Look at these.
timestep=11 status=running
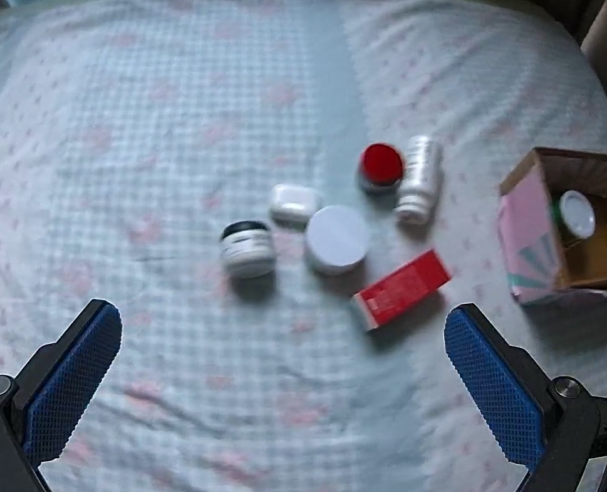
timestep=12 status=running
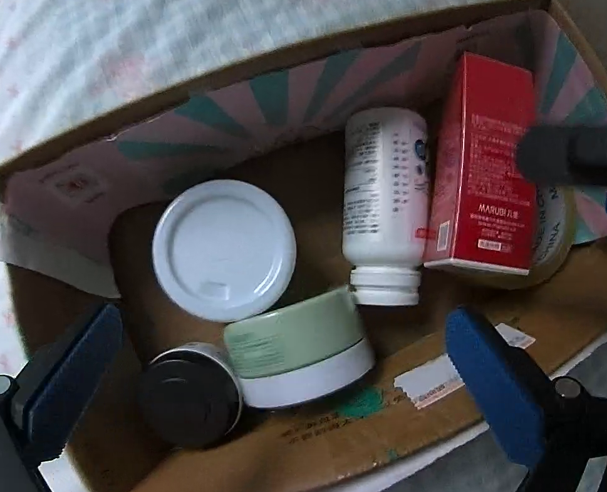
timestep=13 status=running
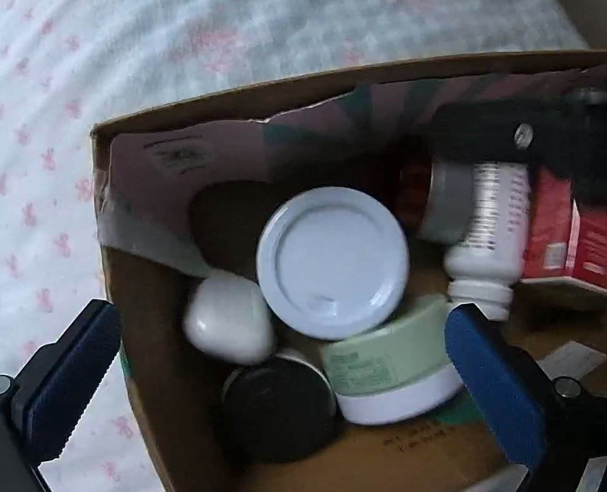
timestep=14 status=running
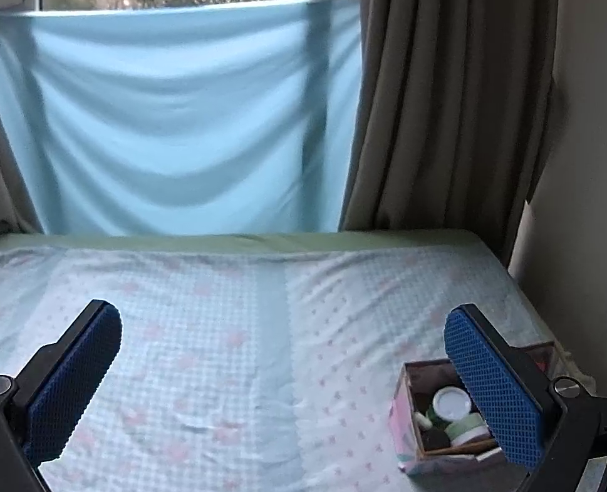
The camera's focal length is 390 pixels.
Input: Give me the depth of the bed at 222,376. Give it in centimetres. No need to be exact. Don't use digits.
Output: Sixty-nine centimetres.
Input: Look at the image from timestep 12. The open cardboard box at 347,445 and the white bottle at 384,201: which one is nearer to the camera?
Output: The open cardboard box.
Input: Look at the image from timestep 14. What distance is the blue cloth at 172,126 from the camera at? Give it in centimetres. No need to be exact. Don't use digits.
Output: One hundred eight centimetres.
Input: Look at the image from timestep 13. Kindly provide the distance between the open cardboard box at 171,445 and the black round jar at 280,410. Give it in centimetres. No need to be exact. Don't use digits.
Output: Six centimetres.
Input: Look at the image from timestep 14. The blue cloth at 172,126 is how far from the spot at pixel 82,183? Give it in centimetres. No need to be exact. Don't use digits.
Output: Thirty-nine centimetres.
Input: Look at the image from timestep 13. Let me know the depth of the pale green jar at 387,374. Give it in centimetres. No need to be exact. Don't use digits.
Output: Sixteen centimetres.
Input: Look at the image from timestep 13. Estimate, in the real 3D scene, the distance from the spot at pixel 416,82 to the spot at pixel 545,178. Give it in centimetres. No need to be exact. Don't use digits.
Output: Ten centimetres.
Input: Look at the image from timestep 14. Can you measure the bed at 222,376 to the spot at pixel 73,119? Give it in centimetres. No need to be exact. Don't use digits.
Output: Ninety-two centimetres.
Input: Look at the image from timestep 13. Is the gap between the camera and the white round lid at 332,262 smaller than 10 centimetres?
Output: Nope.
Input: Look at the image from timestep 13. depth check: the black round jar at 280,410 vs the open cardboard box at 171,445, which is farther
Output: The black round jar.
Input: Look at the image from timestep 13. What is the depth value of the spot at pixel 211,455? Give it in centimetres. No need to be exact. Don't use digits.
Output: Fifteen centimetres.
